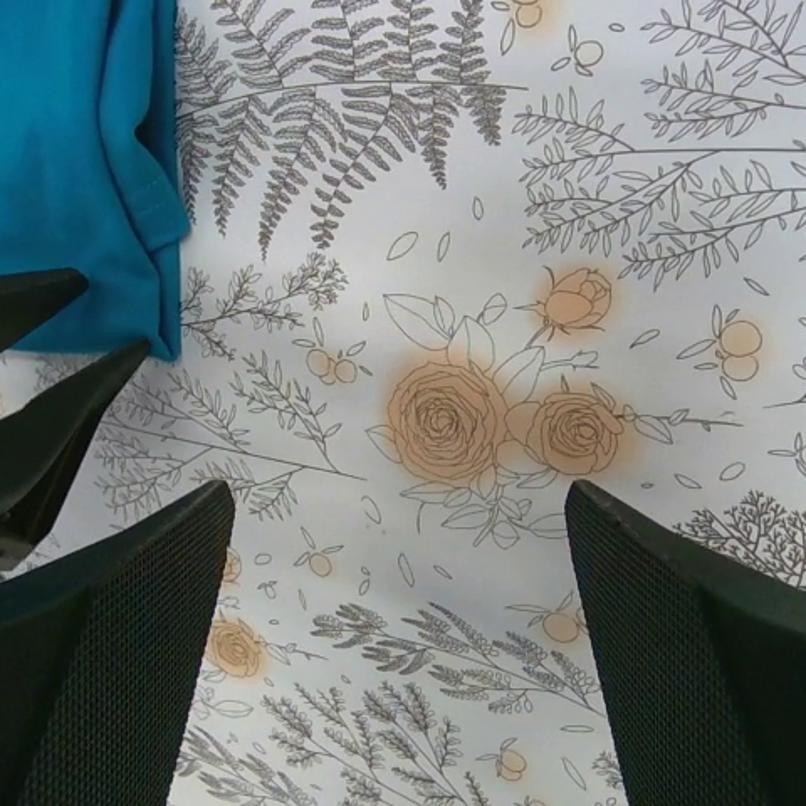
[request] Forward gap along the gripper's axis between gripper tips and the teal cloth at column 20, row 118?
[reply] approx. 0.128 meters
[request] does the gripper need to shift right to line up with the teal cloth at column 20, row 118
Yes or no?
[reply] no
